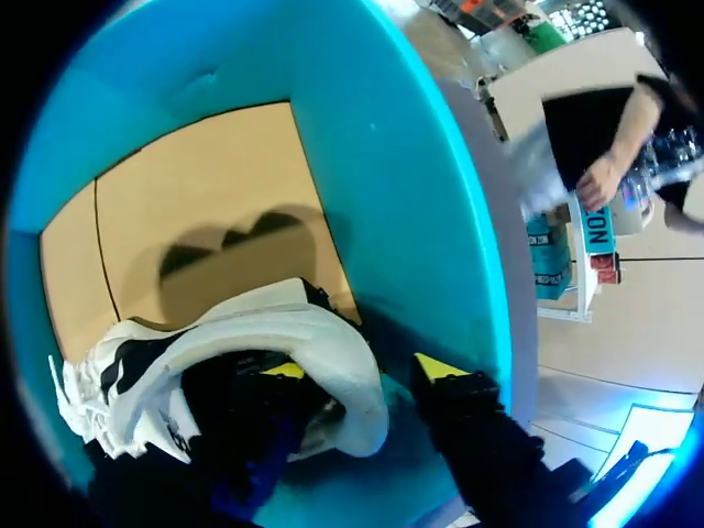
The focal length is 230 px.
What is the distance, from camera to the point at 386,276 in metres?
0.129

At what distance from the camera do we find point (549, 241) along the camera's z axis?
88.0 centimetres

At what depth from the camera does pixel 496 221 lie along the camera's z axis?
0.284 metres

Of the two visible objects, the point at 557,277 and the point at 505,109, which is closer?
the point at 557,277

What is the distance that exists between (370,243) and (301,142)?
0.115m

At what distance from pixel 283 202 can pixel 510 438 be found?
192mm

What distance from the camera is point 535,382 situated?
0.368 m

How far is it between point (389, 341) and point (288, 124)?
0.195 m

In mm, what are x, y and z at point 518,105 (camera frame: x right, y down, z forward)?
(1272, -1394, 1257)

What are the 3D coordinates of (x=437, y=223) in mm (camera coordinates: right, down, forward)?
(25, -17, 80)

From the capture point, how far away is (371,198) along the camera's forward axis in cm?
11.3

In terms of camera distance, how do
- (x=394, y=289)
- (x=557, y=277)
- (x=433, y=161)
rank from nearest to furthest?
(x=433, y=161)
(x=394, y=289)
(x=557, y=277)

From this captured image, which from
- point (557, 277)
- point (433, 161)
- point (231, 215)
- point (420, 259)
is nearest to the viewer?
point (433, 161)

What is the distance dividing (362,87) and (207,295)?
6.55 inches

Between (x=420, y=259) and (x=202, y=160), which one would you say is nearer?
(x=420, y=259)

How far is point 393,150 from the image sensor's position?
0.275 feet

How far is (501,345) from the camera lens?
7.3cm

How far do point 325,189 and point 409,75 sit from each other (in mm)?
113

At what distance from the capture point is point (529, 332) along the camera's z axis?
0.333 metres

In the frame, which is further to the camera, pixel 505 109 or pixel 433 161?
pixel 505 109

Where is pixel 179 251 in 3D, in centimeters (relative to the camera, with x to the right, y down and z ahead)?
(-14.2, -1.4, 13.2)

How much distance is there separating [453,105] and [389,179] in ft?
0.935

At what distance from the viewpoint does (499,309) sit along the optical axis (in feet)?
0.234
